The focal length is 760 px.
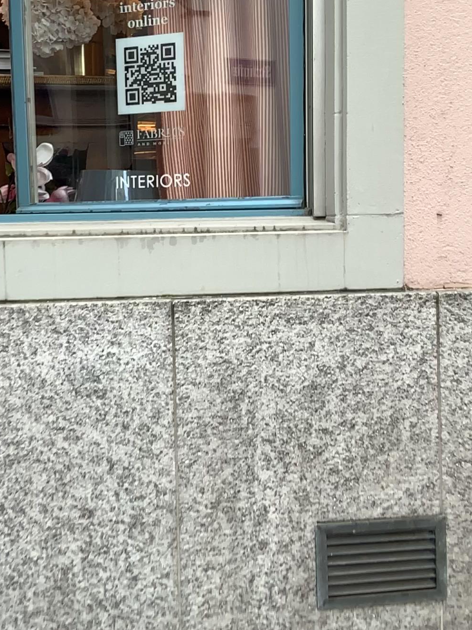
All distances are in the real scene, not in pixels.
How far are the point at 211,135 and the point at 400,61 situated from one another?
24.1 inches

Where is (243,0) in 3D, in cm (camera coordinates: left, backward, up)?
(-2, -217, 92)

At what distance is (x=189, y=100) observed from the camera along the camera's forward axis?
2180 millimetres

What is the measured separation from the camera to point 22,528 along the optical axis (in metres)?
1.72

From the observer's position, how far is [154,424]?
1740 mm

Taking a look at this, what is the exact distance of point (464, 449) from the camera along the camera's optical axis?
184cm

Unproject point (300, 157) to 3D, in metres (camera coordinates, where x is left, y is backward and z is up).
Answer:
(-0.16, -1.87, 0.39)

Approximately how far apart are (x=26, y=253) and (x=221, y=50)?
2.94 feet

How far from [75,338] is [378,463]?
760mm

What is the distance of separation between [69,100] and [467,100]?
127 centimetres

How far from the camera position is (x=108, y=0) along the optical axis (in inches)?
84.7

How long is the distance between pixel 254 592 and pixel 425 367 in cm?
65

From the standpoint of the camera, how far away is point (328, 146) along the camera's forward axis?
178cm

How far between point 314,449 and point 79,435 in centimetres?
54

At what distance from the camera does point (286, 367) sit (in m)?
1.76

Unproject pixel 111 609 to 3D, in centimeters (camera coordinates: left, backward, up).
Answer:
(28, -177, -67)

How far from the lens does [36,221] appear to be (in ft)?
5.67

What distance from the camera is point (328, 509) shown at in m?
1.81
